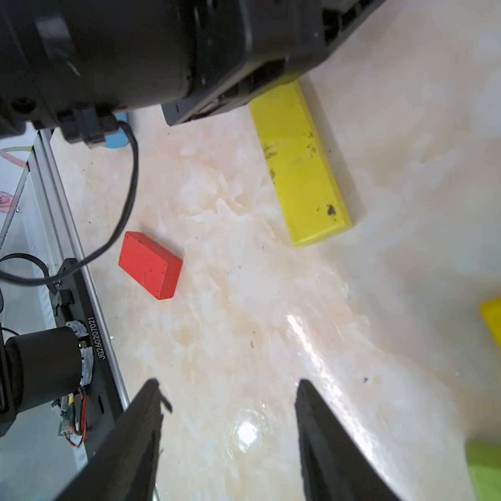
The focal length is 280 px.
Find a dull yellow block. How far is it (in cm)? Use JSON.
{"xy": [306, 188], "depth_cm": 14.1}
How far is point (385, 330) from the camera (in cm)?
12.8
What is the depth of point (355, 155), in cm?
14.1
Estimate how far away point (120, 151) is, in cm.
27.4
